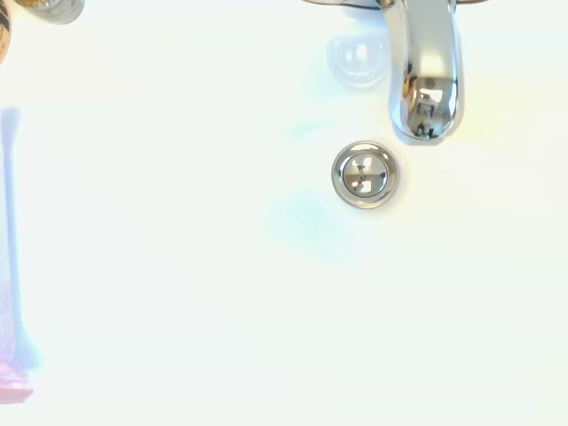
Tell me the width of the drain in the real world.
My estimate is 5.8 centimeters.
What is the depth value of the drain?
Approximately 46.9 centimeters.
